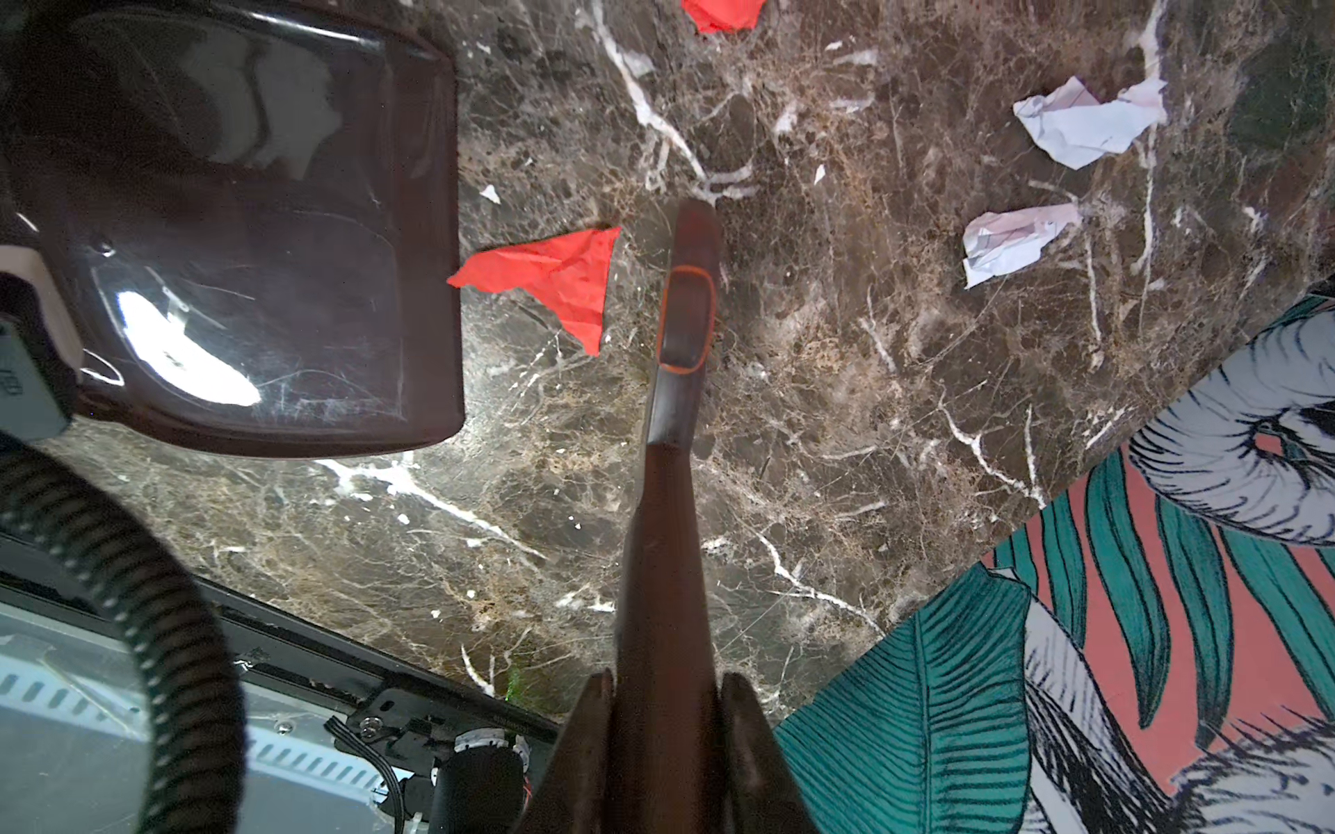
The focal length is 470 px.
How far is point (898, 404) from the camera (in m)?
0.322
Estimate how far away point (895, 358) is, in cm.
30.4
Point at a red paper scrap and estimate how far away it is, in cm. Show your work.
Pixel: (558, 267)
Endpoints: (463, 265), (605, 291)
Apparent size = √((605 - 463)² + (291 - 265)²) = 144 px
Real size ≈ 6.9 cm
Distance = focal length × real size / apparent size = 470 × 6.9 / 144 = 22.5 cm
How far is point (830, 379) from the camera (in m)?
0.300
